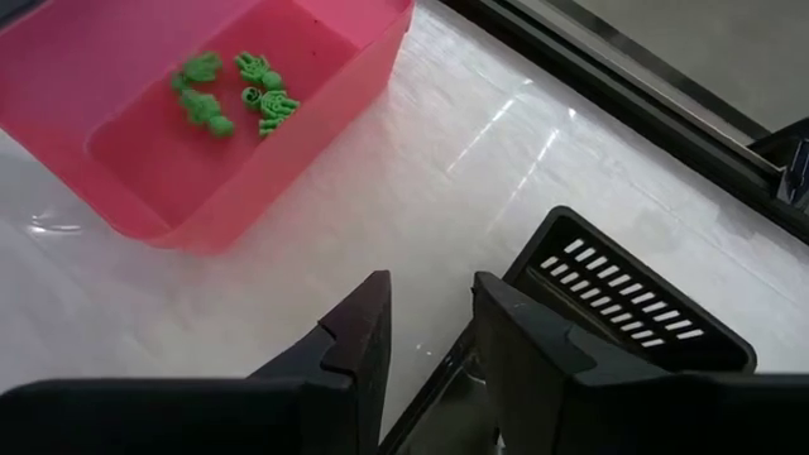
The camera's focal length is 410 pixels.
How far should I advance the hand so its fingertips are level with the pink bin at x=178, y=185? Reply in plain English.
Only counting the approach direction, the pink bin at x=178, y=185 is forward of the fingertip plane by 5.2 in.
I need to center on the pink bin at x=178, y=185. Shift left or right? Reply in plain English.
To center on the pink bin at x=178, y=185, the arm must translate left.
